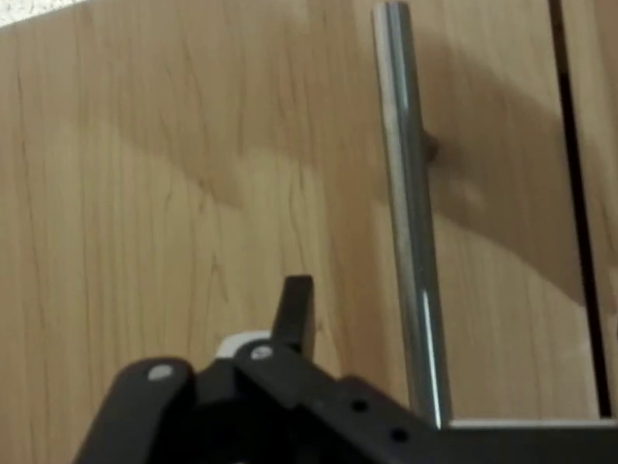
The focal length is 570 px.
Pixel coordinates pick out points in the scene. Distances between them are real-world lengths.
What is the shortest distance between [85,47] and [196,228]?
0.10 meters

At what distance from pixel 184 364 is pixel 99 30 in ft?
0.63

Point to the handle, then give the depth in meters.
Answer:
(411, 215), 0.160 meters

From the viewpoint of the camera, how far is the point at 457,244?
18.5cm

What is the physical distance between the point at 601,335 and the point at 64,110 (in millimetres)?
233

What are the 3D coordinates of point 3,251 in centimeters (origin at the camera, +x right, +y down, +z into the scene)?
(-13.7, 0.9, 27.3)

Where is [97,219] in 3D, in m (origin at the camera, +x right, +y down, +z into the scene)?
(-0.089, -0.005, 0.251)

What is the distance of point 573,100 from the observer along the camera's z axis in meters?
0.17

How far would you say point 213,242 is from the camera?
0.741 feet

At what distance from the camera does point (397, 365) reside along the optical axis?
193mm

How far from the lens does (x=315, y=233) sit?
208 millimetres

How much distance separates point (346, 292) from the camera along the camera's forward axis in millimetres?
201

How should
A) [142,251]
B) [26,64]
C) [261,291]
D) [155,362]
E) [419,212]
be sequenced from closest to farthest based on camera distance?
[155,362] < [419,212] < [261,291] < [142,251] < [26,64]

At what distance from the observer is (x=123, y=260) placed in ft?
0.80

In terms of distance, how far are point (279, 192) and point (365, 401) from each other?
132 mm

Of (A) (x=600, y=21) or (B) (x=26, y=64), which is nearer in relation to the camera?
(A) (x=600, y=21)

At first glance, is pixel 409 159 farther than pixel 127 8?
No

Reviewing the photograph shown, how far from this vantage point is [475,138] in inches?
7.27
